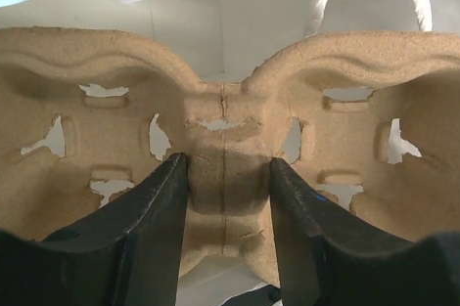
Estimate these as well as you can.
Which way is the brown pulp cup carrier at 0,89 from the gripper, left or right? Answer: Left
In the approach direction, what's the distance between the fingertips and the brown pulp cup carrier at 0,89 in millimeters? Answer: 15 mm
